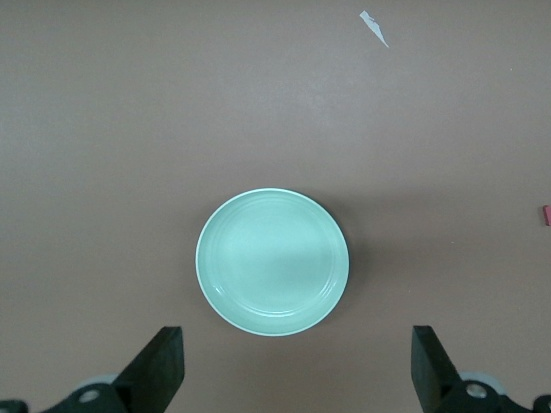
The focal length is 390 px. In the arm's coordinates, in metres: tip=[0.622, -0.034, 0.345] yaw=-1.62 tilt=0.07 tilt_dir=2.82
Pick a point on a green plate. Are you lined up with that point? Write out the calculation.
Green plate: at (271, 261)
Going straight down, the gripper lands at: (320, 194)
Error right in the image ≈ -0.067 m
Error up in the image ≈ -0.086 m
Image right, in the arm's axes = (cos(yaw), sin(yaw)) = (cos(-1.62), sin(-1.62)) = (-0.049, -0.999)
Image up, in the arm's axes = (-sin(yaw), cos(yaw)) = (0.999, -0.049)
Move = error right × image right + error up × image up = -0.067 × (-0.049, -0.999) + (-0.086) × (0.999, -0.049) = (-0.083, 0.071) m
Target = tip + move = (0.622, -0.034) + (-0.083, 0.071) = (0.539, 0.037) m
Length of the move = √((-0.083)² + 0.071²) = 0.109 m
Lined up (within 0.02 m)? 0.109 ≥ 0.02, so no
